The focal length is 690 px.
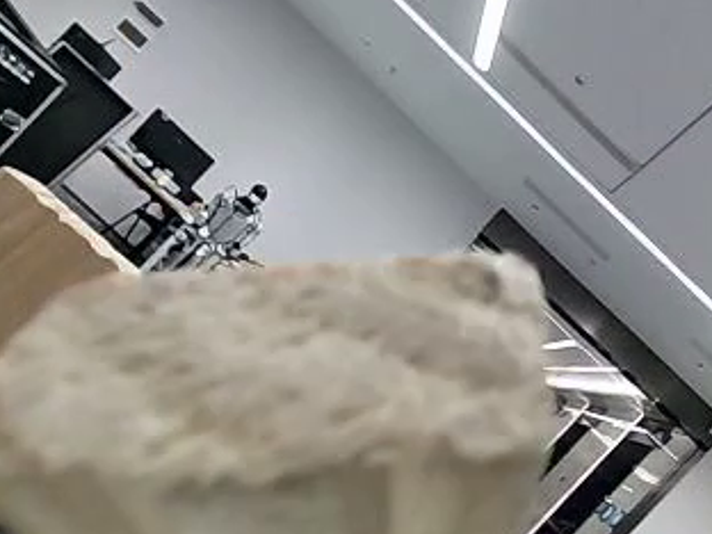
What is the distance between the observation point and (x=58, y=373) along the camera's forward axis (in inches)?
2.14

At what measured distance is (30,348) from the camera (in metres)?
0.058

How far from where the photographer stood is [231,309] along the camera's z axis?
58 mm

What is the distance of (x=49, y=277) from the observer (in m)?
0.171

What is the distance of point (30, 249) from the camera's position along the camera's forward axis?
17.3 cm

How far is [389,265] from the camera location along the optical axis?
0.061 metres
